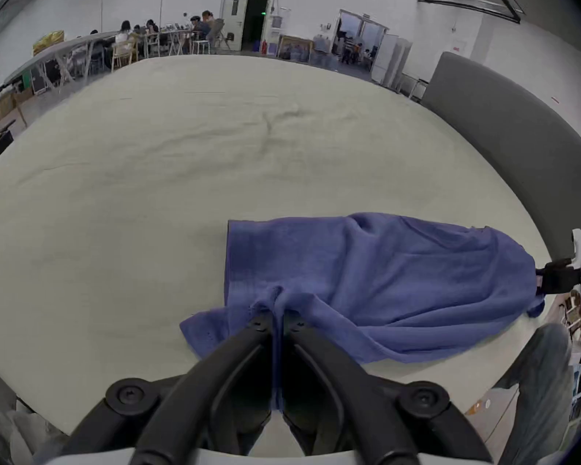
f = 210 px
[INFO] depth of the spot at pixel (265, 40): 441.1 cm
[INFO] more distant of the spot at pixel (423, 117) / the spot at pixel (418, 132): the spot at pixel (423, 117)
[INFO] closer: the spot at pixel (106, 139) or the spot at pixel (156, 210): the spot at pixel (156, 210)
